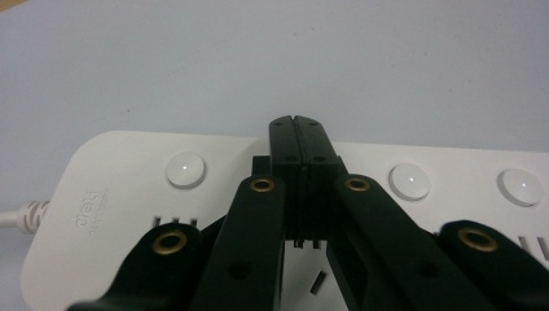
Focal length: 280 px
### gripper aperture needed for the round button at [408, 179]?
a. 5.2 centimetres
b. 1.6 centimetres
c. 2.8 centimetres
b. 1.6 centimetres

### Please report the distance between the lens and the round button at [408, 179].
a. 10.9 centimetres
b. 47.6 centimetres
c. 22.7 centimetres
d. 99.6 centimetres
a. 10.9 centimetres

